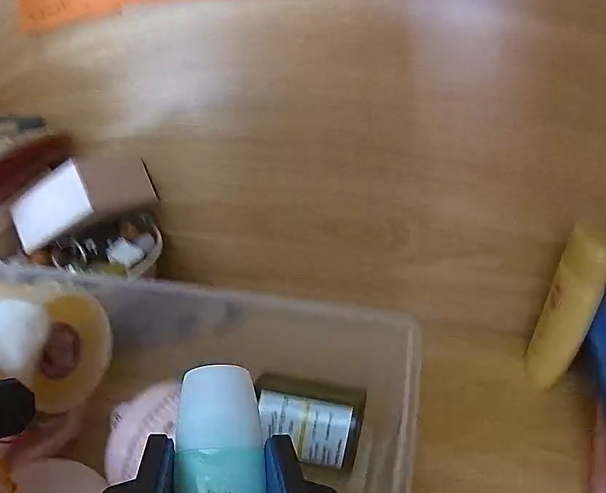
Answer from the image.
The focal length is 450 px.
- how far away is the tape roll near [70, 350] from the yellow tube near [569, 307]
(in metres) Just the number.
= 0.272
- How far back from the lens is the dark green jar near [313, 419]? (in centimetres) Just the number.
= 18.2
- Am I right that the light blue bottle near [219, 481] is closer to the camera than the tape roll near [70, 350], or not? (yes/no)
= yes
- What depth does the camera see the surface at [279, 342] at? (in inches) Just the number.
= 8.3
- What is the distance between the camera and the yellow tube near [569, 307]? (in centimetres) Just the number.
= 22.4
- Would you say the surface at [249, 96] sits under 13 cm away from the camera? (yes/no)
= no
